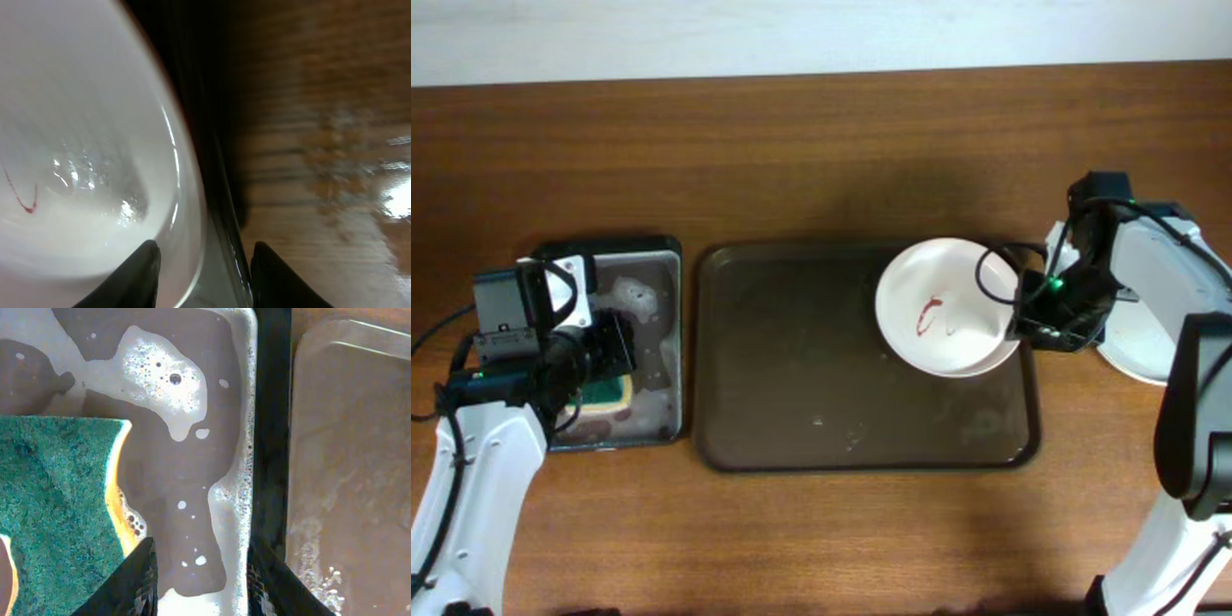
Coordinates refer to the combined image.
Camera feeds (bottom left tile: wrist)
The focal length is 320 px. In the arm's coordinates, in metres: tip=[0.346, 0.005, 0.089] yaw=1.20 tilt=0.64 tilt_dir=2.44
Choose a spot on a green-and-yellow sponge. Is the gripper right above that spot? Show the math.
Green-and-yellow sponge: pixel (51, 500)
Where the gripper would land: (164, 520)
Error right in the picture ≈ -0.058 m
Error up in the picture ≈ 0.013 m
Picture right, in the arm's axes = (cos(yaw), sin(yaw)) = (cos(1.20), sin(1.20)) = (0.362, 0.932)
Picture up, in the arm's axes = (-sin(yaw), cos(yaw)) = (-0.932, 0.362)
Move = error right × picture right + error up × picture up = -0.058 × (0.362, 0.932) + 0.013 × (-0.932, 0.362) = (-0.033, -0.049) m
Target = tip + move = (0.346, 0.005) + (-0.033, -0.049) = (0.313, -0.044) m
Distance to move = √((-0.033)² + (-0.049)²) = 0.059 m
Lined up (within 0.02 m)? 0.059 ≥ 0.02, so no
